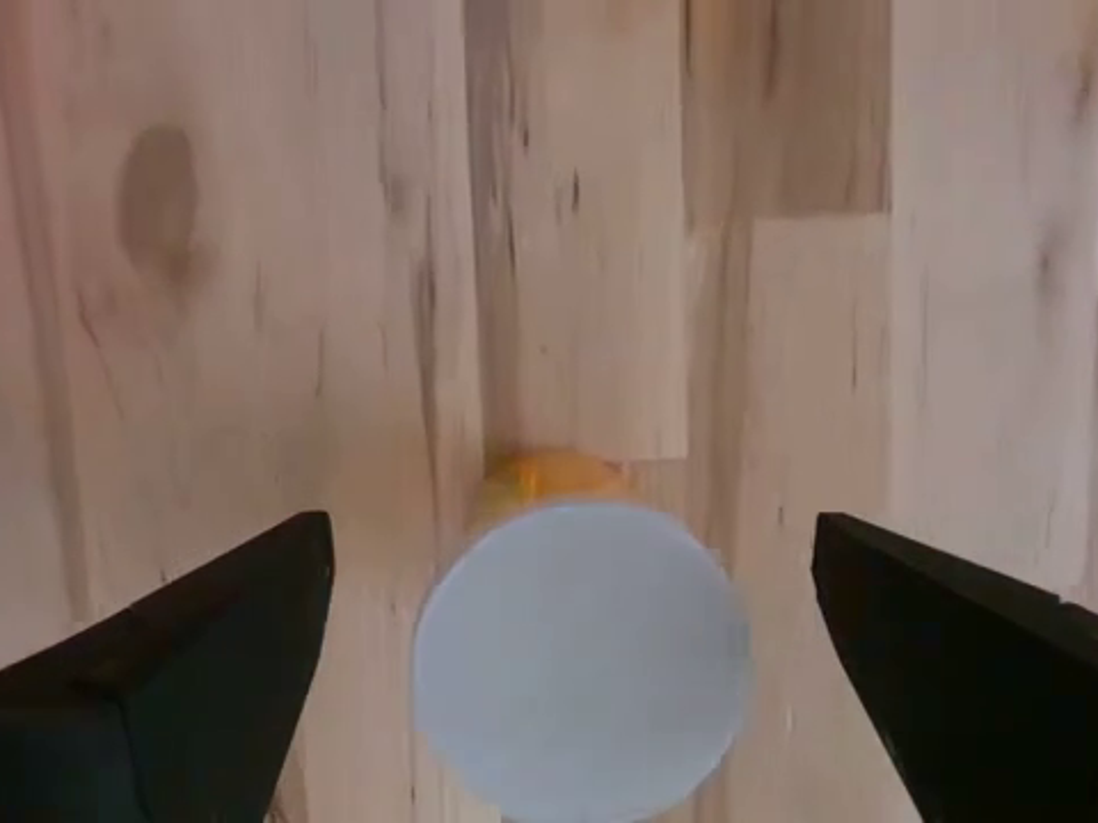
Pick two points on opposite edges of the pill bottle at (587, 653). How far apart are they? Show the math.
Real size ≈ 4.4 cm
Endpoints: (438, 586), (742, 724)
Size in pixels = √((742 − 438)² + (724 − 586)²) = 334 px
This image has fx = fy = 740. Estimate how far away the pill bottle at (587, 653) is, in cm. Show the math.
Depth = focal length × real size ÷ size in pixels = 740 × 4.4 ÷ 334 = 9.7 cm
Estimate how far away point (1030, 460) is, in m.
0.160
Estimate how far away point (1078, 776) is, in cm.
6.3
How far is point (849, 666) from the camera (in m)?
0.098
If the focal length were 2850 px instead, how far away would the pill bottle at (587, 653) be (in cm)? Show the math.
Depth = focal length × real size ÷ size in pixels = 2850 × 4.4 ÷ 334 = 37.5 cm
